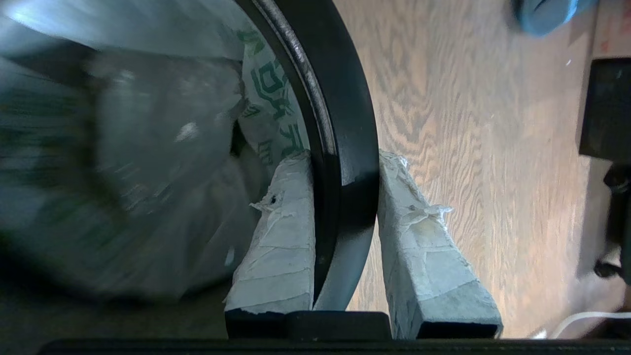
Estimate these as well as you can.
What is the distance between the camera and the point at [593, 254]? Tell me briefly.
The point at [593, 254] lies at roughly 1054 millimeters from the camera.
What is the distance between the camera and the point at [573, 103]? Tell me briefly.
The point at [573, 103] lies at roughly 832 millimeters from the camera.
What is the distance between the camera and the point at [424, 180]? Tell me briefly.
The point at [424, 180] lies at roughly 702 millimeters from the camera.
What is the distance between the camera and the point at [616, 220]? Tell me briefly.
The point at [616, 220] lies at roughly 1059 millimeters from the camera.
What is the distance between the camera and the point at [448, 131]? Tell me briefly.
The point at [448, 131] lies at roughly 693 millimeters from the camera.
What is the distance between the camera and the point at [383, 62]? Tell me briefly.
The point at [383, 62] lies at roughly 590 millimeters from the camera.
